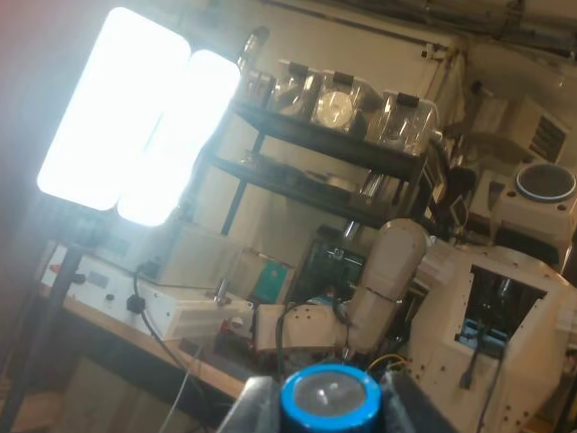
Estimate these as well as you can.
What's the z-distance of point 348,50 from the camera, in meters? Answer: 3.61 meters.
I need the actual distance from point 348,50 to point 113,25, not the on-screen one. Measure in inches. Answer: 117 inches.
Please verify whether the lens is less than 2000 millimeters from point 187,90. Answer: Yes.
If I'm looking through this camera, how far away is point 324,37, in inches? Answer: 145 inches.
